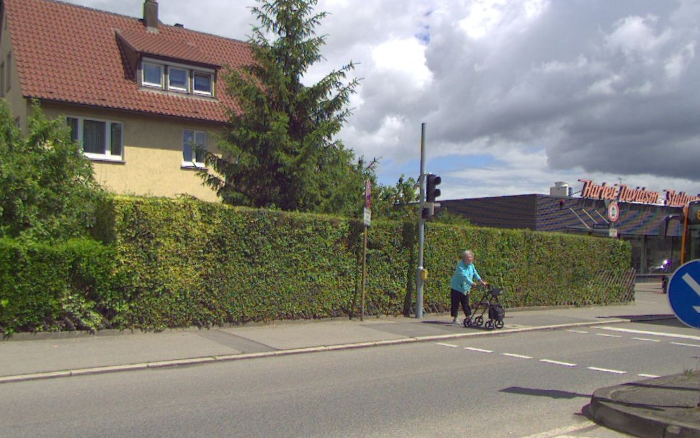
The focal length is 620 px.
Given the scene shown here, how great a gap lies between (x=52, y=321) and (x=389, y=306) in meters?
7.27

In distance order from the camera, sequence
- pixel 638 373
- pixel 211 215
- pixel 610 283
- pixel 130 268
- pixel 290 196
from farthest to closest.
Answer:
pixel 610 283 > pixel 290 196 > pixel 211 215 > pixel 130 268 > pixel 638 373

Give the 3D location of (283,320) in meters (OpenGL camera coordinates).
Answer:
(-1.31, -1.89, -11.99)

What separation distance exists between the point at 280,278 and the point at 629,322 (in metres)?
7.90

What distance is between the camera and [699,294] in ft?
18.7

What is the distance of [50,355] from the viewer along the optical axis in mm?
7922

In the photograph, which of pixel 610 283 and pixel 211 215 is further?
pixel 610 283

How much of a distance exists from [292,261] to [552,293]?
9.07 meters

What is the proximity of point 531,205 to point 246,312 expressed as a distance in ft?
75.7

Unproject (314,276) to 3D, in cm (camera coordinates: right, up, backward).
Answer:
(-73, -112, -1259)

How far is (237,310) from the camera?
11.4m

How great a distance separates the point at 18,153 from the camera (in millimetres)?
8730

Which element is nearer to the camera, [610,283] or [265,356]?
[265,356]

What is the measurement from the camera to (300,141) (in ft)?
49.5

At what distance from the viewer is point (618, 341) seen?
36.2 feet

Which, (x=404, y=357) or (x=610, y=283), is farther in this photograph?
(x=610, y=283)

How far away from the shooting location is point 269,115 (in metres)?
16.0

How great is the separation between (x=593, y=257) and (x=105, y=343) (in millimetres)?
14971

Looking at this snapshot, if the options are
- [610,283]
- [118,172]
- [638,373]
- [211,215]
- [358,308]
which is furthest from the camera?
[118,172]

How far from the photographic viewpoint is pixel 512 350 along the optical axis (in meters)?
9.87

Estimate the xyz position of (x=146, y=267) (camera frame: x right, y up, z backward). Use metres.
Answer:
(-3.45, -0.77, -10.24)

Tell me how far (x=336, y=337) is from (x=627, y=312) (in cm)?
930

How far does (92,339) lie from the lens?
9.05 metres
